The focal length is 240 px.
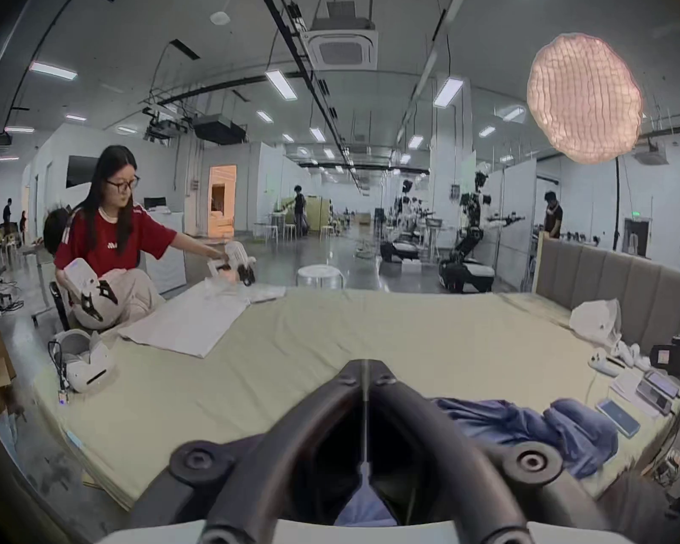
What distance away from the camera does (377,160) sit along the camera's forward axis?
7.56m

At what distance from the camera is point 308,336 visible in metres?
0.77

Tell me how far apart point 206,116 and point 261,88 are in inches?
70.11

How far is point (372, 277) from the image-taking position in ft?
11.55

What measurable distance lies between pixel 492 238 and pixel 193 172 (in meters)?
8.28

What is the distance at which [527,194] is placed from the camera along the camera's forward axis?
2334mm

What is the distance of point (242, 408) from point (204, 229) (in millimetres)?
7891

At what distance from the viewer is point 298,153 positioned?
7.63 metres

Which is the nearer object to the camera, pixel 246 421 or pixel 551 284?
pixel 246 421

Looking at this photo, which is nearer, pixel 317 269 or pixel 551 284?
pixel 551 284

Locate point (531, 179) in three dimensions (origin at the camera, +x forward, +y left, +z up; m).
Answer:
(2.197, -2.369, 1.135)

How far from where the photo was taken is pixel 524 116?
504.4 centimetres

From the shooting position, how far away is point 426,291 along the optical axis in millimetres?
2820

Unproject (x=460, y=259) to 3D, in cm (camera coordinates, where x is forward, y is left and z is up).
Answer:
(278.4, -151.5, 14.9)

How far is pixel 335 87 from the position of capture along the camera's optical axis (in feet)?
19.59

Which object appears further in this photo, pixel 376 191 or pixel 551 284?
pixel 376 191

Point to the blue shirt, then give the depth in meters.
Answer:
(532, 420), 0.314 meters

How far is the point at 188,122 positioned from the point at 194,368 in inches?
309.95
